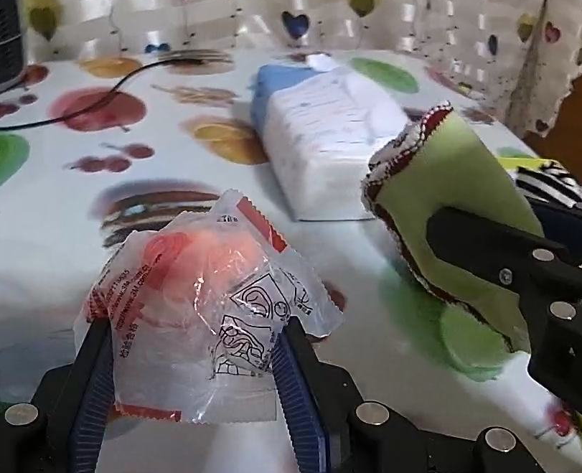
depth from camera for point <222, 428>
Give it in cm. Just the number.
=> 19.6
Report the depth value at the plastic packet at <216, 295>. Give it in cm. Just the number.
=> 10.8
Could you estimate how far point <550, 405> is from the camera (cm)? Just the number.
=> 23.6
